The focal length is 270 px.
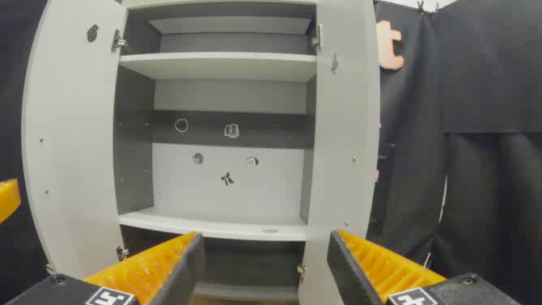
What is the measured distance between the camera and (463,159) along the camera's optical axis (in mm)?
934

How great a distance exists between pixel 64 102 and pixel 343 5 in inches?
20.51

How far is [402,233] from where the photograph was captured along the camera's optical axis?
1.120 meters

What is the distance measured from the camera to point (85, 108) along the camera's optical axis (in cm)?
41.4

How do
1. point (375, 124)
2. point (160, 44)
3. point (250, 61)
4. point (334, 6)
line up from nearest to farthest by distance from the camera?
1. point (375, 124)
2. point (334, 6)
3. point (250, 61)
4. point (160, 44)

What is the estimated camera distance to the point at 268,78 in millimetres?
752

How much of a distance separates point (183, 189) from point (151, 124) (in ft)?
0.873

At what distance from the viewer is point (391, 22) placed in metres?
1.023

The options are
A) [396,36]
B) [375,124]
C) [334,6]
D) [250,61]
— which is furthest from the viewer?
[396,36]

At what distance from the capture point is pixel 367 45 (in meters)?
0.274

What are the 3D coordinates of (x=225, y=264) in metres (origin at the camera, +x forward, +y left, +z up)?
(0.728, 0.137, -0.399)

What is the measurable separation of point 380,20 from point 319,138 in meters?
0.967

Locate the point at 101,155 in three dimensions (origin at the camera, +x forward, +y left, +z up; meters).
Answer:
(0.487, 0.375, -0.015)

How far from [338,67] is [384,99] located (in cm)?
79.5

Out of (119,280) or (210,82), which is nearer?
(119,280)

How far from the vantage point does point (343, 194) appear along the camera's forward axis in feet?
1.179

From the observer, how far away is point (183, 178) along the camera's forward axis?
813mm

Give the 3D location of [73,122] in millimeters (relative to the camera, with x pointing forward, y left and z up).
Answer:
(383, 374, 57)

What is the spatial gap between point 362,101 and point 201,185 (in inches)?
25.63

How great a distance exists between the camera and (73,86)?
1.201 feet

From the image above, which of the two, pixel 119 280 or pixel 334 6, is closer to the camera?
pixel 119 280

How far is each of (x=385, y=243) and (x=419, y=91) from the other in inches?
33.41

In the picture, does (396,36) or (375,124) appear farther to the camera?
(396,36)
